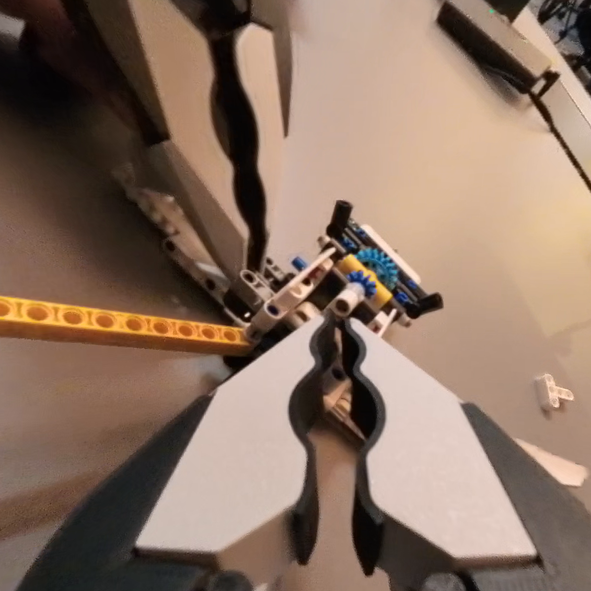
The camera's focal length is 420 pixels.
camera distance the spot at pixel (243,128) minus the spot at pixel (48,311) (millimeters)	67
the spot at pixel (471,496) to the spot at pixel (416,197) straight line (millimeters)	278
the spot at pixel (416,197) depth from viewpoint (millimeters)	316
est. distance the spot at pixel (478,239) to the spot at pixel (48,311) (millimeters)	291
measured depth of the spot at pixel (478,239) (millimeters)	321
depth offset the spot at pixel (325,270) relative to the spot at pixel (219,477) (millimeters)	94
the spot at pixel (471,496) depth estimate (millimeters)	65
